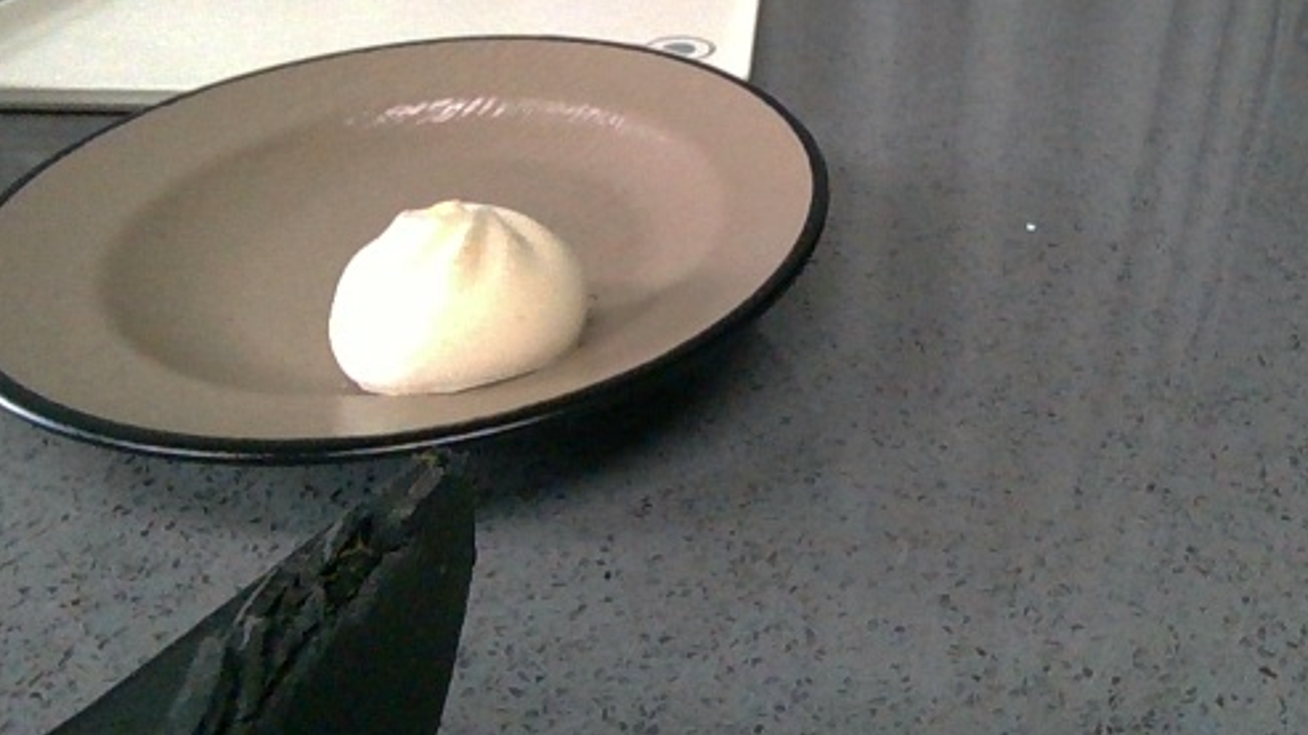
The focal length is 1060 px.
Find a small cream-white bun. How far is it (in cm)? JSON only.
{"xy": [465, 298], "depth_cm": 22.5}
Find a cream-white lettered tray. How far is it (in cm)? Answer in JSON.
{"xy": [195, 6], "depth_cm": 57.8}
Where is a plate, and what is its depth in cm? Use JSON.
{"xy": [141, 293], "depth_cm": 27.3}
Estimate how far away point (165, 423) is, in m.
0.20
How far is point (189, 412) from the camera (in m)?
0.21
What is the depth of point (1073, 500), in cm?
26.0
